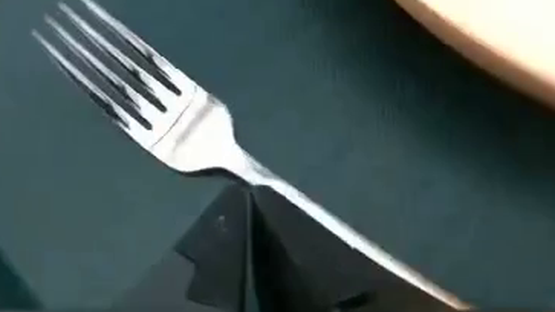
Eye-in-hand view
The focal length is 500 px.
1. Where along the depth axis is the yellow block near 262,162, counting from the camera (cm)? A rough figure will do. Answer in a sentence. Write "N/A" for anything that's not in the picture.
N/A
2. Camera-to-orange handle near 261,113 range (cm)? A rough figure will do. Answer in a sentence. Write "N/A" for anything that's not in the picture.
N/A
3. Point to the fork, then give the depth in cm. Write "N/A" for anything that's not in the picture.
147,103, 16 cm
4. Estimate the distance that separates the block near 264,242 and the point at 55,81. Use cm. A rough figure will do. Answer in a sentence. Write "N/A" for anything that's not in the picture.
N/A
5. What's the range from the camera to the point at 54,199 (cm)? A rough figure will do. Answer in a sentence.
That's 15 cm.
